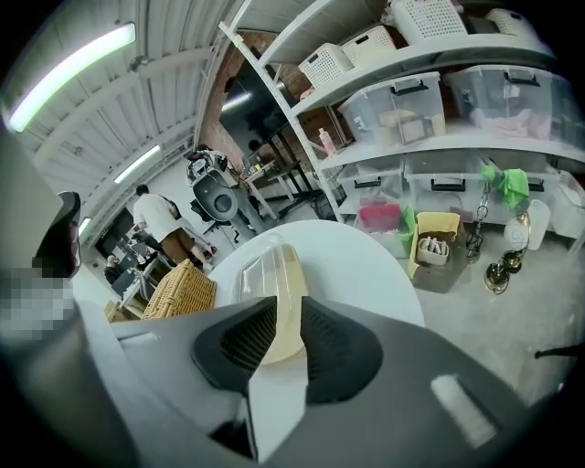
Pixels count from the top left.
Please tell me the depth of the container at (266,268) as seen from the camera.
around 22.0cm
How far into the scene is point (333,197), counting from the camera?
around 107.0cm
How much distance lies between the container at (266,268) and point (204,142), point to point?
around 418.6cm
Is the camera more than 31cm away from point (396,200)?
yes
